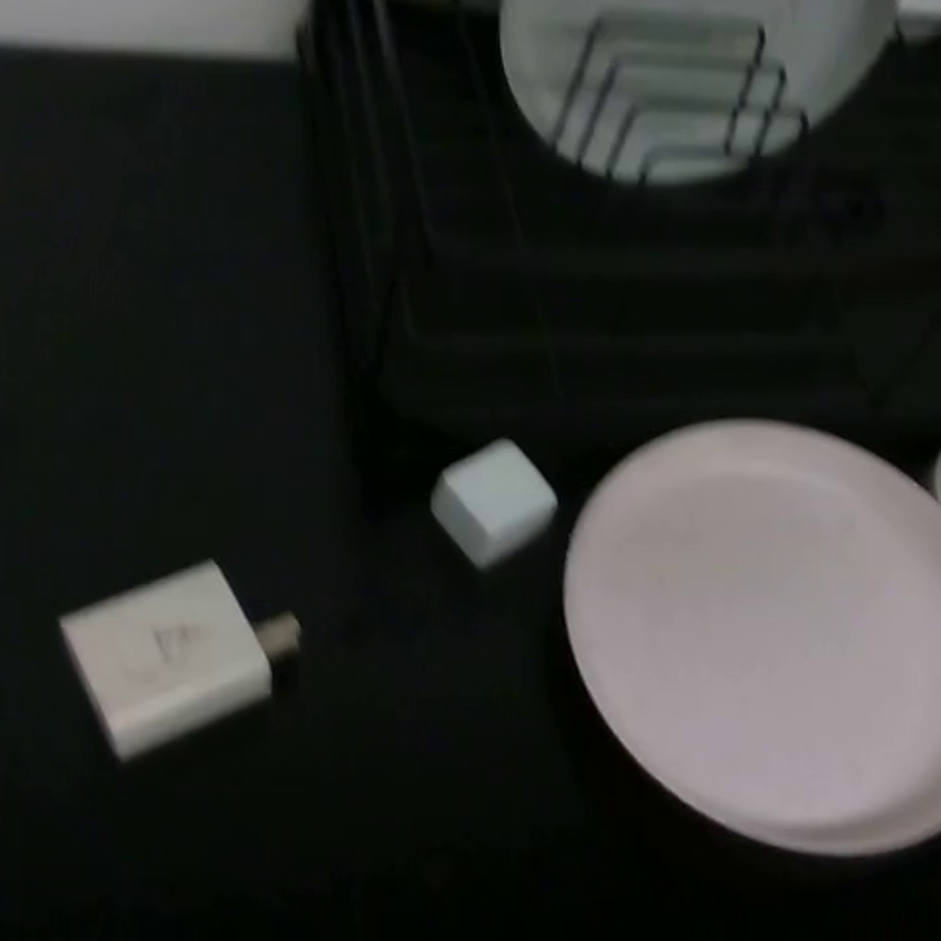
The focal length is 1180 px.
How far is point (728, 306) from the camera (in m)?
0.580
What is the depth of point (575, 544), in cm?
46.2
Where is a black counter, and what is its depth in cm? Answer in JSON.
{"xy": [165, 353], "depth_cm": 49.9}
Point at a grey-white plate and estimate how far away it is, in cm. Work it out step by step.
Pixel: (696, 79)
Edge pixels: (510, 92), (853, 92)
Size in the image = 853 - 510 = 343 px
True size ≈ 16.6 cm
Distance from the camera = focal length × true size / size in the image = 1180 × 16.6 / 343 = 57.1 cm
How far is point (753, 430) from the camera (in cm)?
51.9
